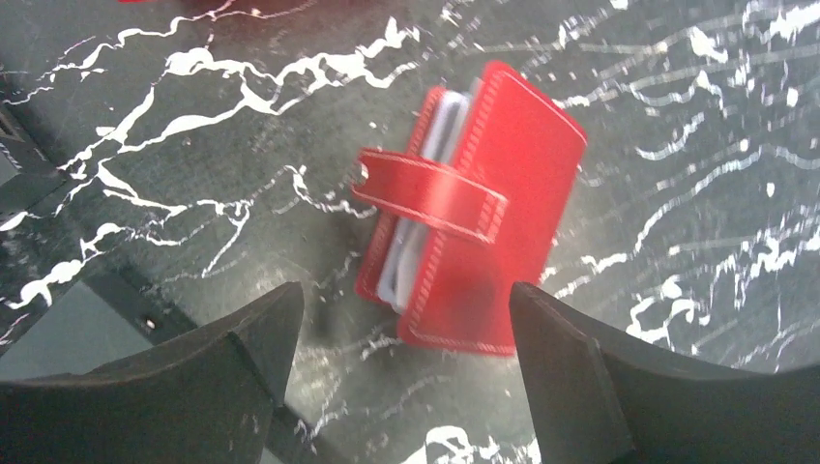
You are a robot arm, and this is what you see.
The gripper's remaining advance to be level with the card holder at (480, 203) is 0.024 metres.
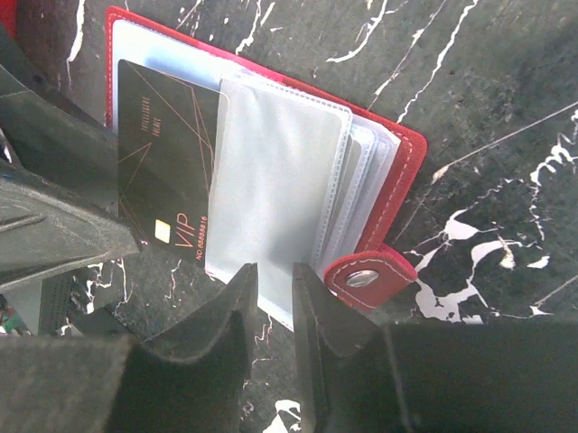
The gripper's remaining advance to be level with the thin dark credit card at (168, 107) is 0.057 metres.
